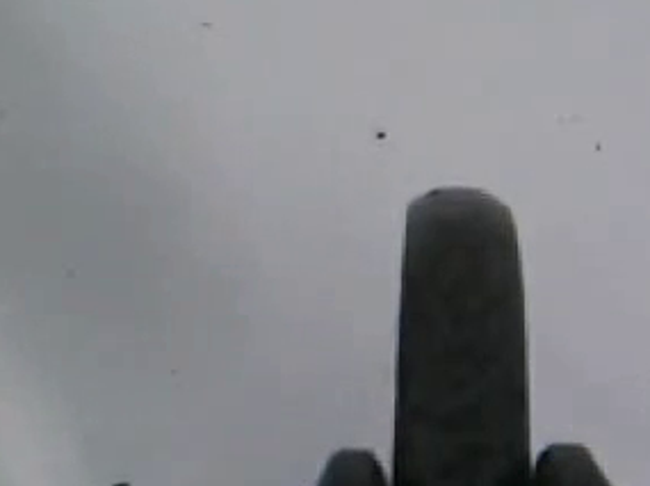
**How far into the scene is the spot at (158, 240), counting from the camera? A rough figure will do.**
around 8 in

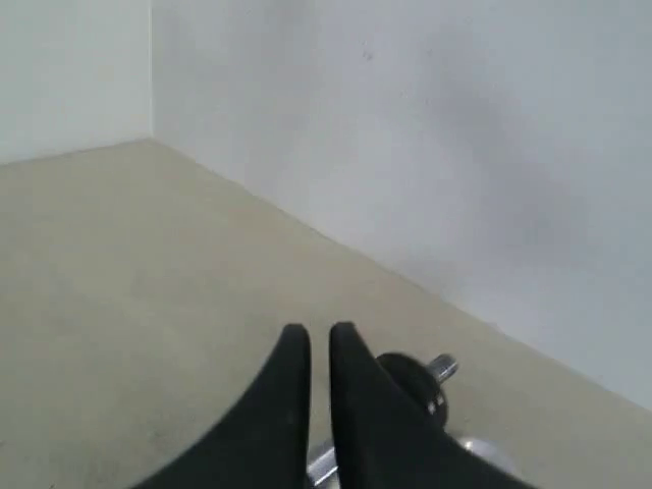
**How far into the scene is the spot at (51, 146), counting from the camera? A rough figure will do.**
around 37 in

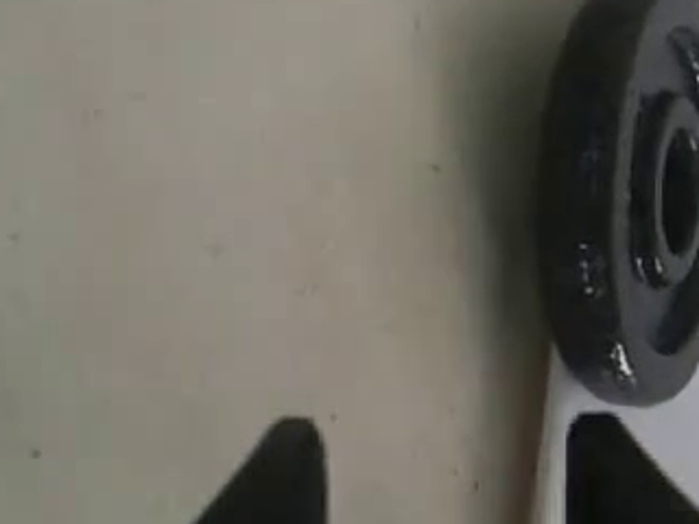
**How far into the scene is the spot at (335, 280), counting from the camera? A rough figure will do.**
around 7 in

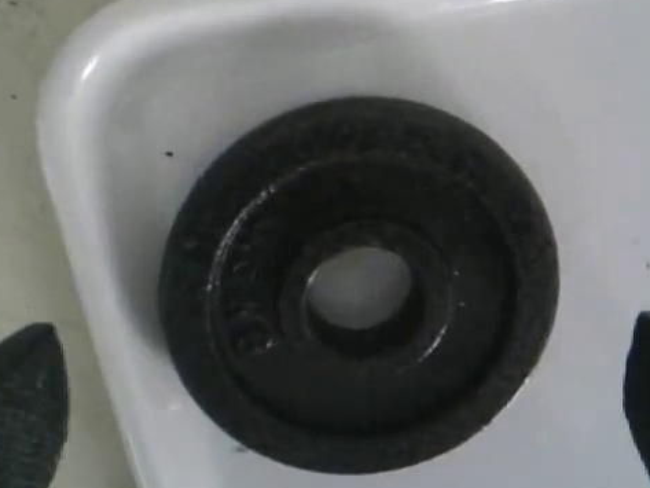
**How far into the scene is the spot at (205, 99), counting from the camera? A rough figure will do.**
around 6 in

